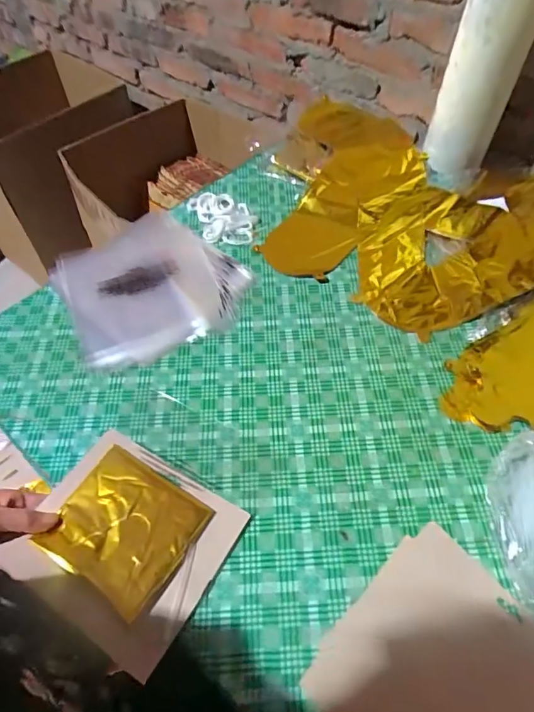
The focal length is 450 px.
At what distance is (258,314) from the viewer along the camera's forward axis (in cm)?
61.8

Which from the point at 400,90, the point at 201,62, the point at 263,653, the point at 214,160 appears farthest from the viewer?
the point at 214,160

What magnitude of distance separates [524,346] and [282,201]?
1.396 ft

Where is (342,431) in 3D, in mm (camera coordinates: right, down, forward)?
(87, 86, 516)

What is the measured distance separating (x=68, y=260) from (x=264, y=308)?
0.30 meters

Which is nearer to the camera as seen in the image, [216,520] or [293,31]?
[216,520]

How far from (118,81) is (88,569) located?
146.9 centimetres

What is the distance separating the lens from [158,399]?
21.28 inches

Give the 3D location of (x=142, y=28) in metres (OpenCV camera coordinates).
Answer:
(-0.335, -0.882, 1.211)

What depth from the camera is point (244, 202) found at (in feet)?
2.43

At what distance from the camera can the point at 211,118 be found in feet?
4.02

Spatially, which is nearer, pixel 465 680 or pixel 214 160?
pixel 465 680

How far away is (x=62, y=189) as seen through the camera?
1.20m

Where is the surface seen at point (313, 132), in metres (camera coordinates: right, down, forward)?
(0.087, -0.419, 0.842)

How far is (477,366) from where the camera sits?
0.55 m

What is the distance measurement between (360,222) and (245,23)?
612 millimetres

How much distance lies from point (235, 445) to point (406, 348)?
25.5cm

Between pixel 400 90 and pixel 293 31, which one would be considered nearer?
pixel 400 90

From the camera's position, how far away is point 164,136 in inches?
51.65

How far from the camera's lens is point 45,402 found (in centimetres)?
53.3

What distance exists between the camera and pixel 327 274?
65.3 centimetres

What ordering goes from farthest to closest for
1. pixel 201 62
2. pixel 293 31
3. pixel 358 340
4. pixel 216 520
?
pixel 201 62, pixel 293 31, pixel 358 340, pixel 216 520

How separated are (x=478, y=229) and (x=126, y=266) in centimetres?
52.2
